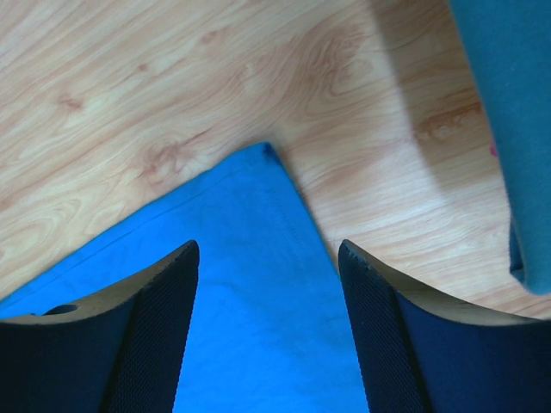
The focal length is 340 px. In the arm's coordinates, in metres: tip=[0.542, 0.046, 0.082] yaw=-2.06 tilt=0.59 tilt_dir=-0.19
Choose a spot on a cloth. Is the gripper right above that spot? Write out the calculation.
Cloth: pixel (270, 344)
Spot straight below the gripper: (289, 210)
Offset right in the picture ≈ -0.013 m
Offset up in the picture ≈ -0.105 m
Picture right, in the arm's axes = (cos(yaw), sin(yaw)) = (cos(-2.06), sin(-2.06)) = (-0.470, -0.883)
Picture up, in the arm's axes = (-sin(yaw), cos(yaw)) = (0.883, -0.470)
Move = offset right · picture right + offset up · picture up = -0.013 · (-0.470, -0.883) + (-0.105) · (0.883, -0.470) = (-0.087, 0.061) m
Goal = tip + move = (0.542, 0.046) + (-0.087, 0.061) = (0.455, 0.107) m
Length of the move = √((-0.087)² + 0.061²) = 0.106 m
Lined up (within 0.02 m)? 0.106 ≥ 0.02, so no
